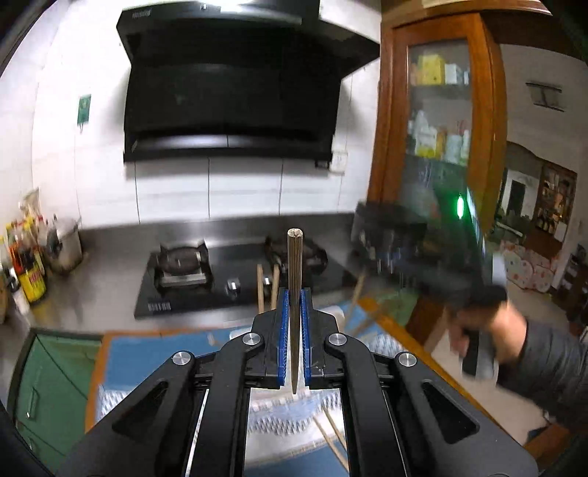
> How far is the point at (341, 192) from where the picture was taken (cm)? A rough figure will do. Spell it out.
One hundred seventeen centimetres
> Depth estimate for the single wooden chopstick @ (294, 294), please. Use cm. A rough figure will do. Spell it out.
Twelve centimetres
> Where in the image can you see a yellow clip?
Yellow clip not visible
